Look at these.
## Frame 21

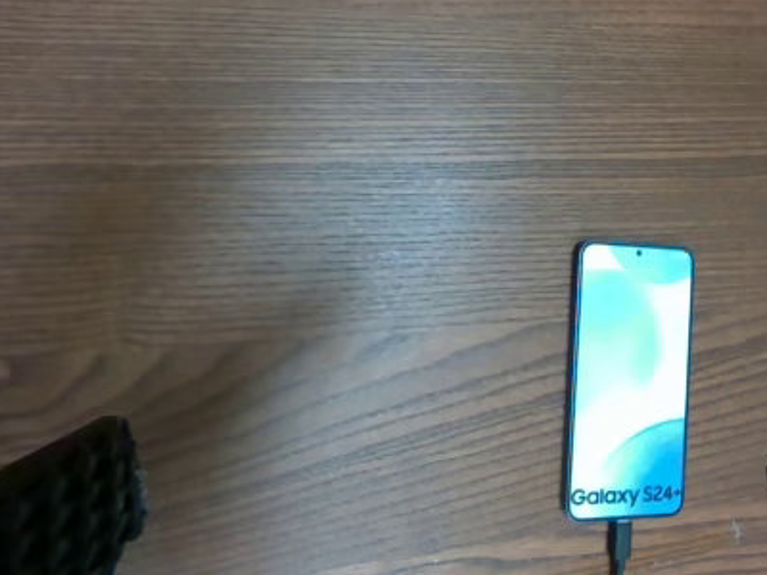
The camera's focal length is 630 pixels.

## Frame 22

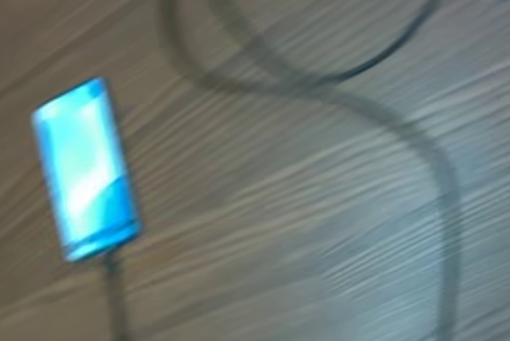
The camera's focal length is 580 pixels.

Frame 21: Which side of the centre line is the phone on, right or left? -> right
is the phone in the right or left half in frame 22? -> left
